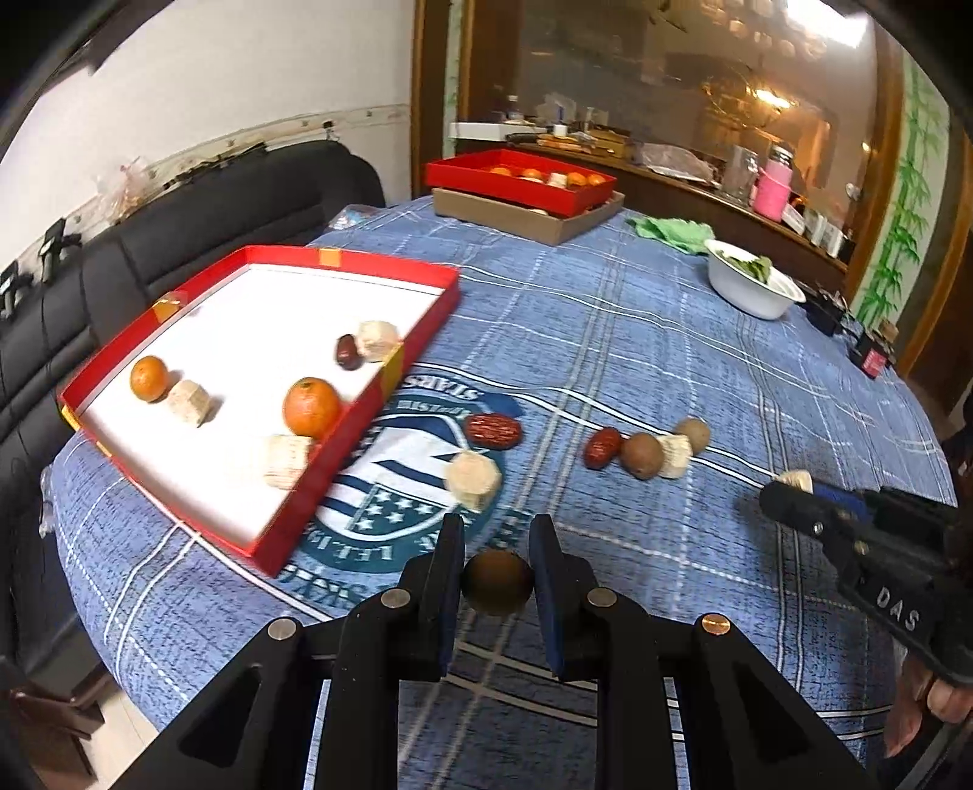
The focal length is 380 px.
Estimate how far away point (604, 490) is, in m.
0.19
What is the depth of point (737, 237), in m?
0.64
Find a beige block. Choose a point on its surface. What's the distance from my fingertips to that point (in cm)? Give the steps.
Where the fingertips would meet: pixel (488, 528), depth ≈ 13.1 cm
Beige block: pixel (472, 480), depth ≈ 17.2 cm
Ahead = object depth − fingertip depth = 17.2 − 13.1 = 4.1 cm
Right of the fingertips ≈ -0.7 cm
Down from the fingertips ≈ -1.2 cm
Straight-line distance = √(ahead² + right² + down²) = √(4.1² + (-0.7)² + (-1.2)²) = 4.3 cm
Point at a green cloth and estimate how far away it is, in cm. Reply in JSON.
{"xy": [671, 234], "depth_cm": 49.3}
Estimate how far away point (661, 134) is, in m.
0.75
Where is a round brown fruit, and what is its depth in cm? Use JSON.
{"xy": [498, 583], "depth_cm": 10.1}
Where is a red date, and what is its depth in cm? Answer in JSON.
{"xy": [493, 431], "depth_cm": 19.5}
